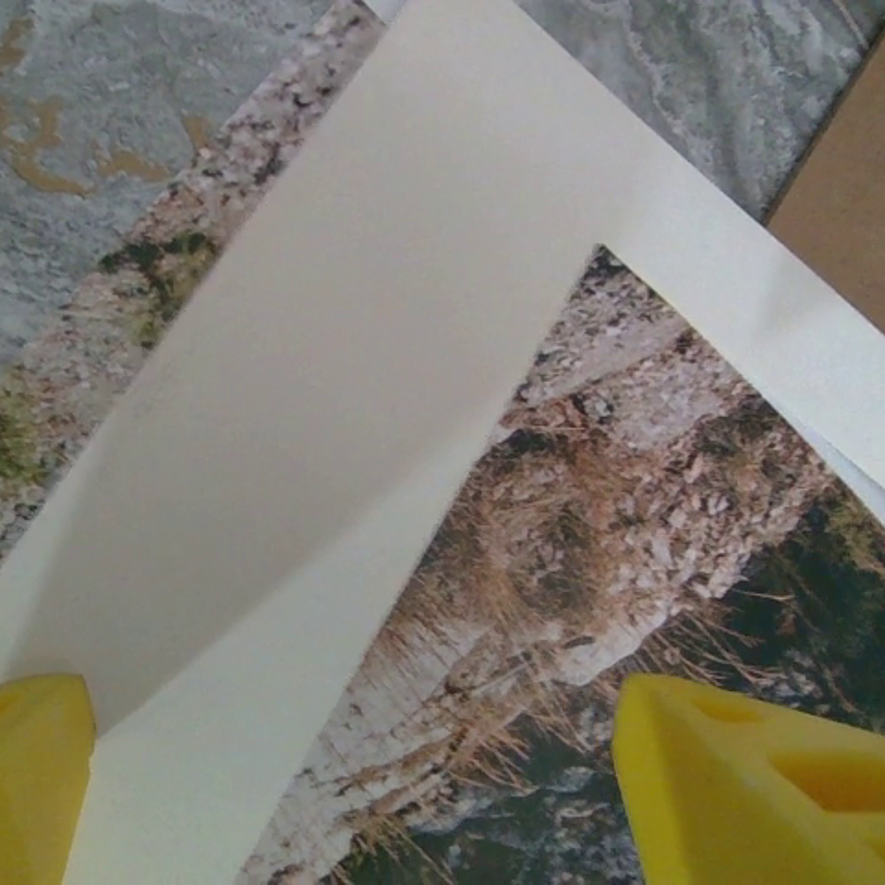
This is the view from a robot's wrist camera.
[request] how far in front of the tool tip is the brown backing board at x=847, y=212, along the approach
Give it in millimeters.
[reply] That'd be 86 millimeters.
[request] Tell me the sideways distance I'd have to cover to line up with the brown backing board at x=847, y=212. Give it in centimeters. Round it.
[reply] About 10 centimeters right, I think.
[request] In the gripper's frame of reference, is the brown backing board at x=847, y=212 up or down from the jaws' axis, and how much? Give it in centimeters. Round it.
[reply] Shift 5 centimeters up.
